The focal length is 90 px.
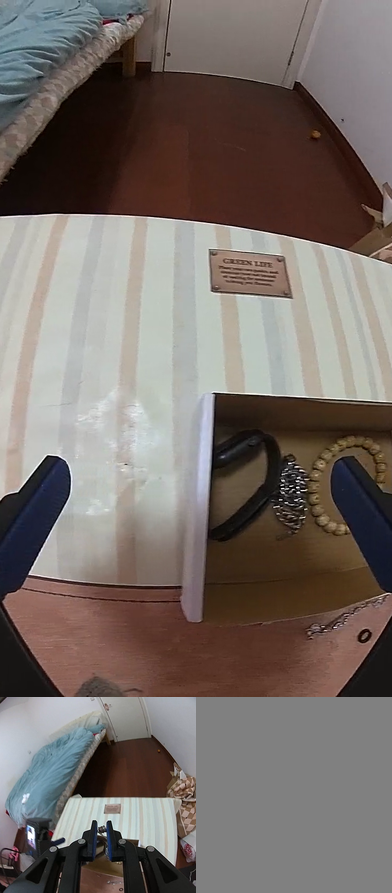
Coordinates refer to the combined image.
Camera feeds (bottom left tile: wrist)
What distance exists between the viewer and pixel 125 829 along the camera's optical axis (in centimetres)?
32.5

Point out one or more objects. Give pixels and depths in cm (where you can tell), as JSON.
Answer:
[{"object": "plaque", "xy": [112, 809], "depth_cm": 40.4}, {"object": "necklace", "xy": [102, 829]}]

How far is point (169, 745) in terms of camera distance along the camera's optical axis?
0.924m

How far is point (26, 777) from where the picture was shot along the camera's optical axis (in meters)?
1.209

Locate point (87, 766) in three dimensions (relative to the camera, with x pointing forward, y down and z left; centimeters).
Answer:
(167.9, -54.3, 18.9)

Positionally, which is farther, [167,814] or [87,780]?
[87,780]

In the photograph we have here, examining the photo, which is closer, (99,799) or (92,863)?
(92,863)

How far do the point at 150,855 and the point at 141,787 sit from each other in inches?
40.13

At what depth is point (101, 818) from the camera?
39.7 centimetres

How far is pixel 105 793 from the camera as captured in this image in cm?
109.8

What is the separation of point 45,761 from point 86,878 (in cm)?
166.4

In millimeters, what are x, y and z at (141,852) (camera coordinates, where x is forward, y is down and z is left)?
(61, 47, -36)

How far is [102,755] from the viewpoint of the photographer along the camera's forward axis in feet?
5.766

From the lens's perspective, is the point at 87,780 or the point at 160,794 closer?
the point at 160,794

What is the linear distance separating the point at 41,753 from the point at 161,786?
2.149 meters

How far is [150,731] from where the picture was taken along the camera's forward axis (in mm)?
1531

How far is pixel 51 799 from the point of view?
51.4 centimetres

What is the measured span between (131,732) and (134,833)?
2.240 meters
